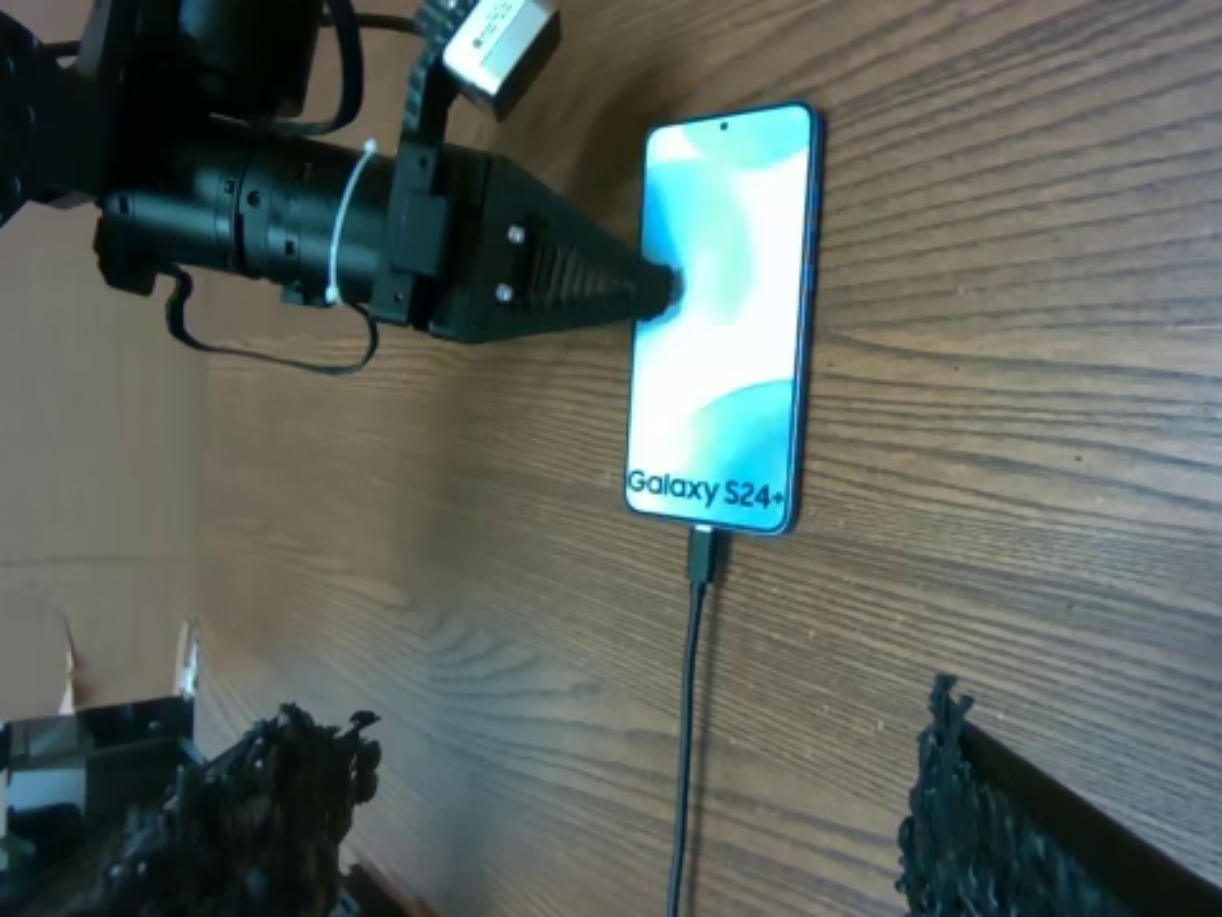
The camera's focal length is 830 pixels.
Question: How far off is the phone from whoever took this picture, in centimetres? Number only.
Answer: 31.8

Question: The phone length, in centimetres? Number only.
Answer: 16.0

